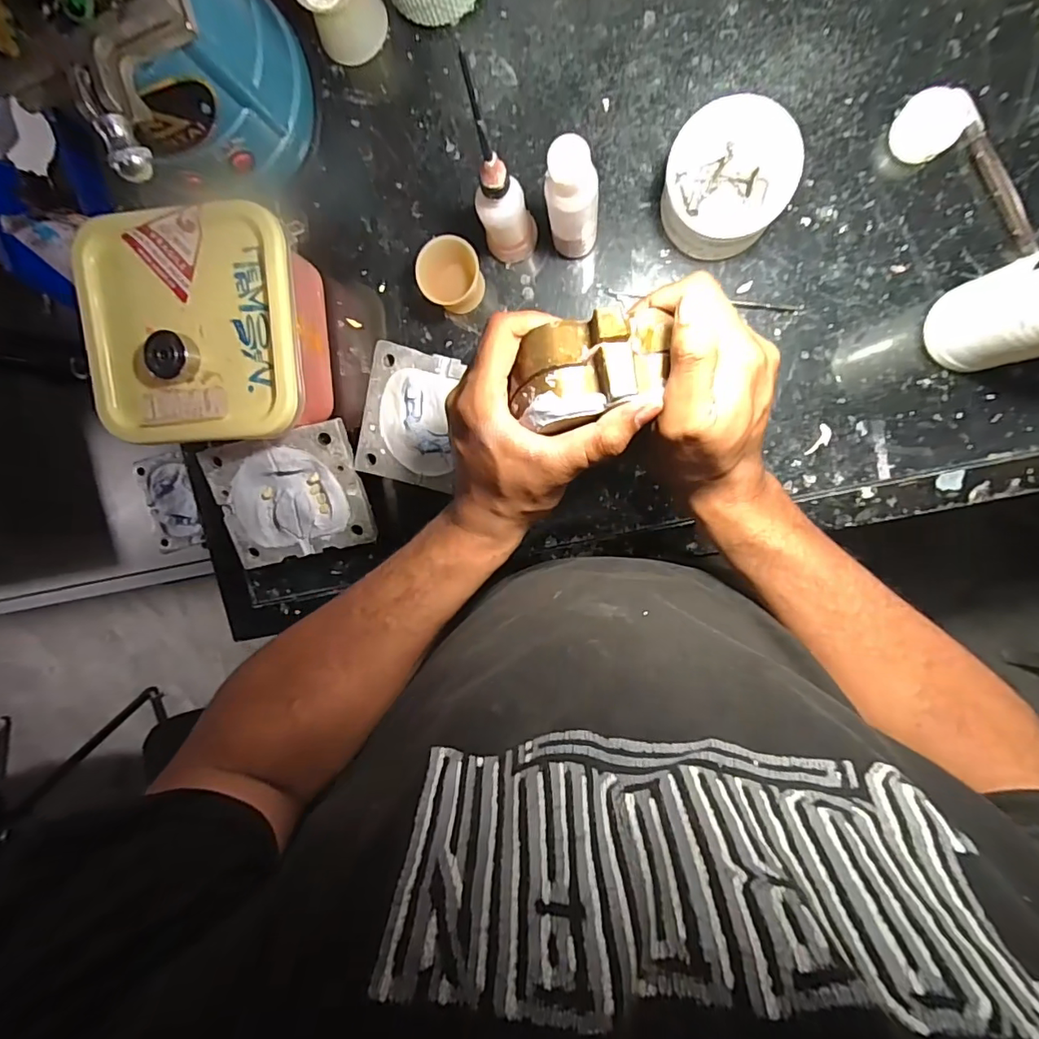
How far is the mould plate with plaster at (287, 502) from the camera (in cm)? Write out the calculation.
Edges: (222, 513), (362, 481)
Physical size ≈ 12.8 cm
Size in pixels = √((362 - 222)² + (513 - 481)²) = 144 px
Focal length ≈ 520 px
Depth = focal length × physical size / size in pixels = 520 × 12.8 / 144 = 46.2 cm
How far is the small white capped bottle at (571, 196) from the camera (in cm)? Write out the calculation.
Edges: (571, 133), (571, 259)
Physical size ≈ 9.5 cm
Size in pixels = 259 - 133 = 126 px
Depth = focal length × physical size / size in pixels = 520 × 9.5 / 126 = 39.2 cm
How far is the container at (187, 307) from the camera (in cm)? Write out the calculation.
Edges: (80, 322), (327, 322)
Physical size ≈ 21.2 cm
Size in pixels = 327 - 80 = 247 px
Depth = focal length × physical size / size in pixels = 520 × 21.2 / 247 = 44.6 cm
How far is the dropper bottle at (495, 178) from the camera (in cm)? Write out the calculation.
Edges: (459, 49), (530, 257)
Physical size ≈ 15.7 cm
Size in pixels = √((530 - 459)² + (257 - 49)²) = 220 px
Depth = focal length × physical size / size in pixels = 520 × 15.7 / 220 = 37.1 cm
